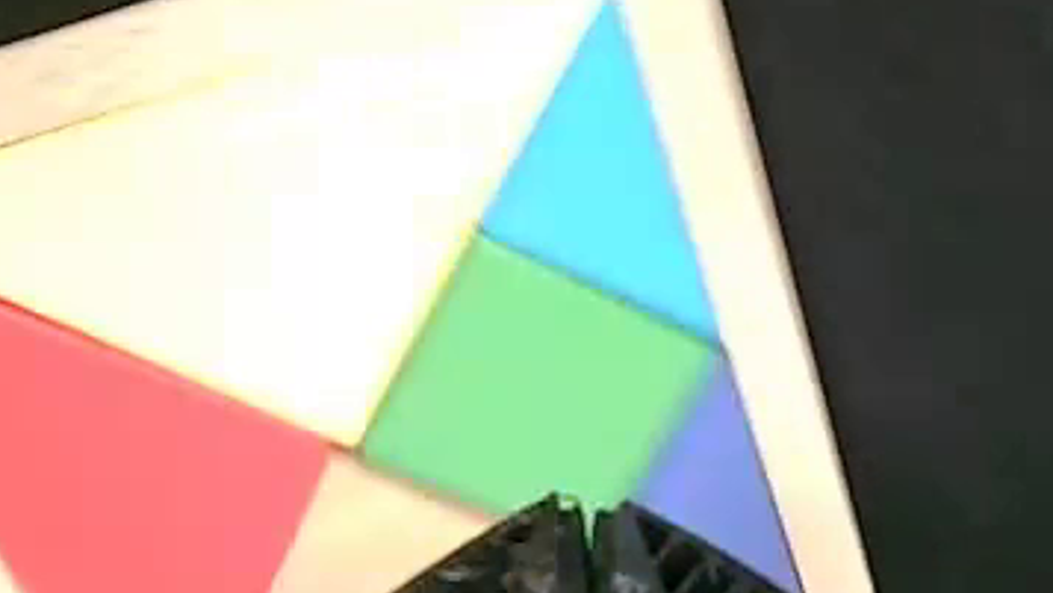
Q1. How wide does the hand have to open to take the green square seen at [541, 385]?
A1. Roughly 3.8 centimetres

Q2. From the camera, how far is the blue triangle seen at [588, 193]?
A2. Roughly 18.0 centimetres

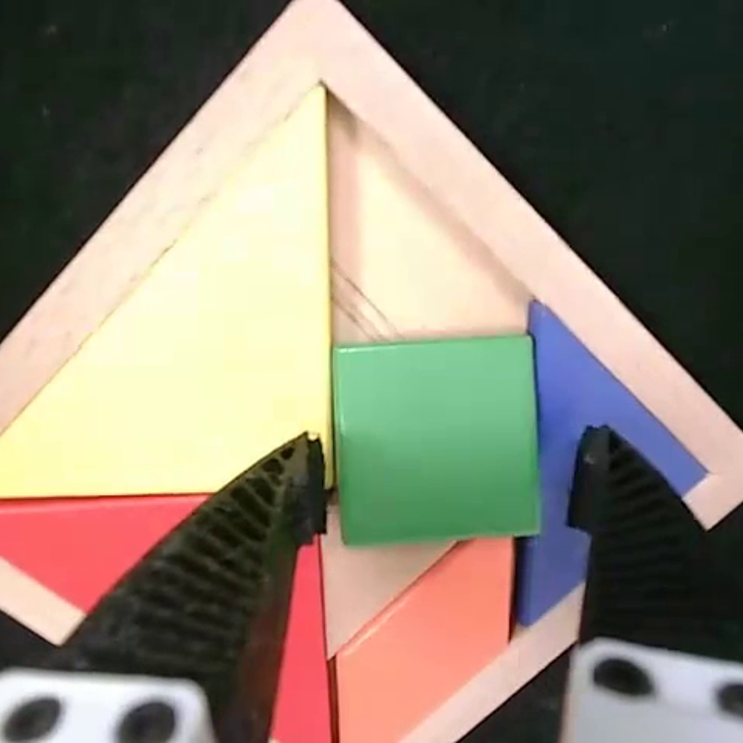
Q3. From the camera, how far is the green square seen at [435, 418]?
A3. Roughly 12.5 centimetres

